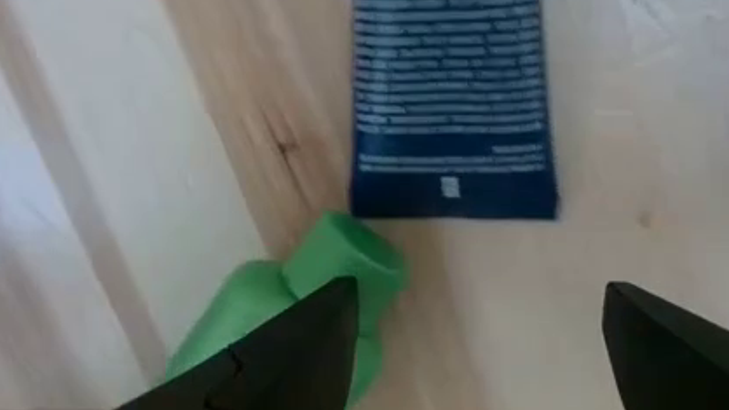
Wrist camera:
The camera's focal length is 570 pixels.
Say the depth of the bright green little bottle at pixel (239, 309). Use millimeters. Approximately 118 mm
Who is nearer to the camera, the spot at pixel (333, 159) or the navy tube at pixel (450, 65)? The navy tube at pixel (450, 65)
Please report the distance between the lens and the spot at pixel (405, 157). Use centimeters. Approximately 11.5 cm
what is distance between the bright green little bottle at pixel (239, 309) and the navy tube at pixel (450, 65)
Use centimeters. Approximately 6.4 cm
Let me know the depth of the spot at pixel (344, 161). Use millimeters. Approximately 128 mm
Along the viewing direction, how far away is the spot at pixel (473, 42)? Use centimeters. Approximately 10.1 cm
